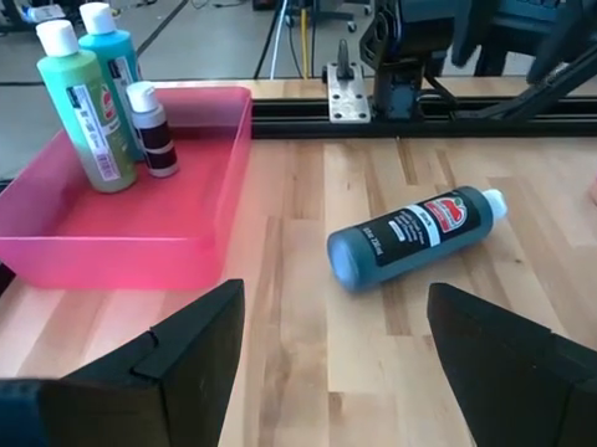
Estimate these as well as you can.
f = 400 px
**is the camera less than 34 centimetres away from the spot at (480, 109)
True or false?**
False.

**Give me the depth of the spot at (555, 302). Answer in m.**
About 0.311 metres.

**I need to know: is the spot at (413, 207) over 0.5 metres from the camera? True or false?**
False.

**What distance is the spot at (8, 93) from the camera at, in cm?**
Roughly 260.8 centimetres from the viewpoint.

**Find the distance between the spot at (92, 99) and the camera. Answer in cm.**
Depth: 36.7 centimetres.

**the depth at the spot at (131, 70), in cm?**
Maybe 41.2 centimetres.

